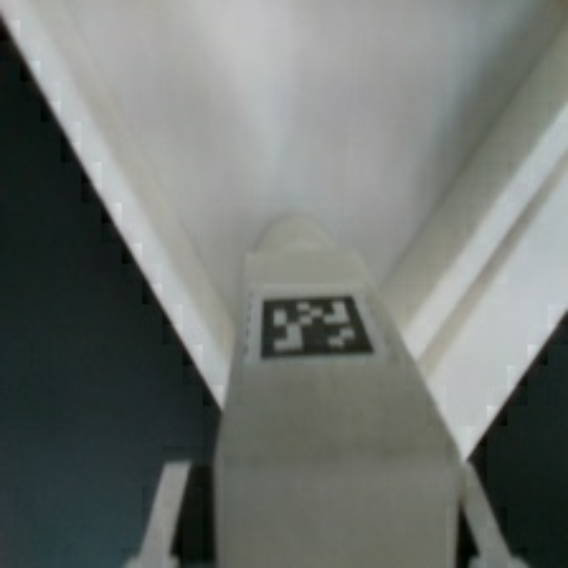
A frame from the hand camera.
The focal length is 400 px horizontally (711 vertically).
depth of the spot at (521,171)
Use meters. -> Approximately 0.111 m
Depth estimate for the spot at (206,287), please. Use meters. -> Approximately 0.126 m
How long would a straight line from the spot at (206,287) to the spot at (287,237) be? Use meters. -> Approximately 0.028 m
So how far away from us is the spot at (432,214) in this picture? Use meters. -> Approximately 0.137 m
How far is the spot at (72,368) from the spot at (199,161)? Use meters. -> Approximately 0.060 m
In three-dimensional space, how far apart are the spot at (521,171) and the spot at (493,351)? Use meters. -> Approximately 0.030 m
